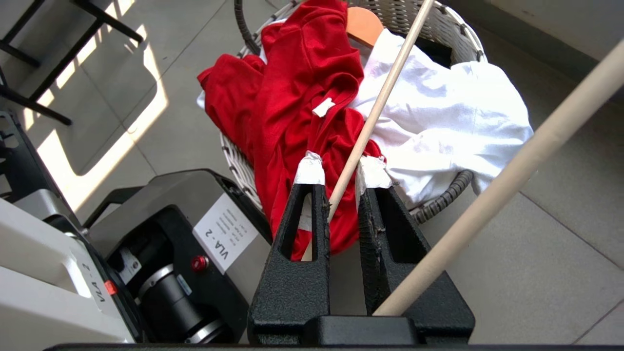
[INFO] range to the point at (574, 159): 610 mm.
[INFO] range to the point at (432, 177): 327 mm.
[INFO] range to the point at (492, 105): 330 mm.
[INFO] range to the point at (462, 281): 634 mm.
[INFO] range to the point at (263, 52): 480 mm.
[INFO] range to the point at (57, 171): 1141 mm.
